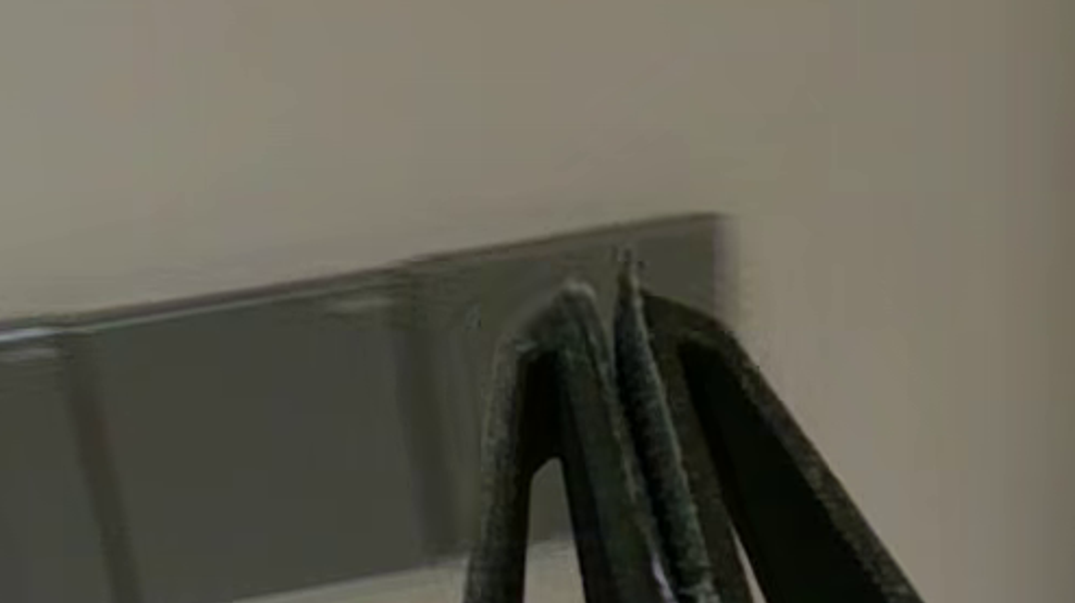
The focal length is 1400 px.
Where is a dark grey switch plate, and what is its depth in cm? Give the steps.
Location: (270, 486)
Edge pixels: (111, 470), (409, 415)
Apparent size = sqrt((409 - 111)**2 + (470 - 415)**2) = 303 px
True size ~ 7.7 cm
Depth = focal length * true size / apparent size = 1400 * 7.7 / 303 = 35.6 cm
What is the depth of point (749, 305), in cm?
38.4
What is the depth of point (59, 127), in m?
0.338
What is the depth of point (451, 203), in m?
0.360
